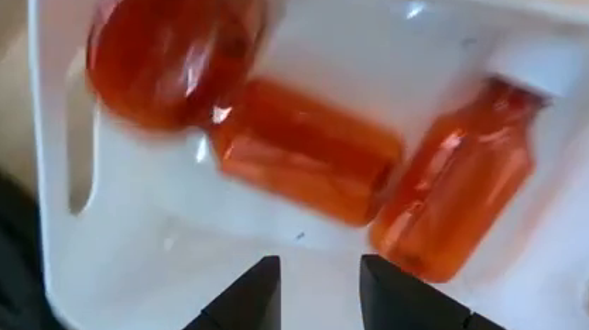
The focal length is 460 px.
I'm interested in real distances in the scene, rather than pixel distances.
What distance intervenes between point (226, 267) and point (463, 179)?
0.397ft

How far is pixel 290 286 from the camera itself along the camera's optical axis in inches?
9.43

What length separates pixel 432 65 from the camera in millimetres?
191

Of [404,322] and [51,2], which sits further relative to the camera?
[51,2]

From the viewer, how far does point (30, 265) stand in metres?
0.206

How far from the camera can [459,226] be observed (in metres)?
0.177

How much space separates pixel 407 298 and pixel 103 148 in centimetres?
18.2

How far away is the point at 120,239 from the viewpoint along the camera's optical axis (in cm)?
21.6

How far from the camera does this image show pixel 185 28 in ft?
0.475

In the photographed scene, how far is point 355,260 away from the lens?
23.5cm

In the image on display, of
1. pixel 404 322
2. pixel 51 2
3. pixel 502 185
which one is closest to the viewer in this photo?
pixel 404 322

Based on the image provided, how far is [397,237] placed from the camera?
0.593 feet

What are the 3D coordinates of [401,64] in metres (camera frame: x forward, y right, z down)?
(0.191, 0.044, -0.041)

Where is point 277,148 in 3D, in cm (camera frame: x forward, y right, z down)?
(16.6, -0.6, -0.6)

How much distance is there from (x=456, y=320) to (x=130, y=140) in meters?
0.183

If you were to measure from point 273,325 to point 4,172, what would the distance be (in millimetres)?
210

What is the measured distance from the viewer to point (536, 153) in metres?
0.202

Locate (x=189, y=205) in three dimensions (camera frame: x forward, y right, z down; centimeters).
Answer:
(22.8, -5.3, 2.0)

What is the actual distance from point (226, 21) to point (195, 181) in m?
0.095

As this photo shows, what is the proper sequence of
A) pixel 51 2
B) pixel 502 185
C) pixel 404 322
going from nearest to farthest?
pixel 404 322 < pixel 51 2 < pixel 502 185

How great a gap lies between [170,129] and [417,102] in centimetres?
10.4
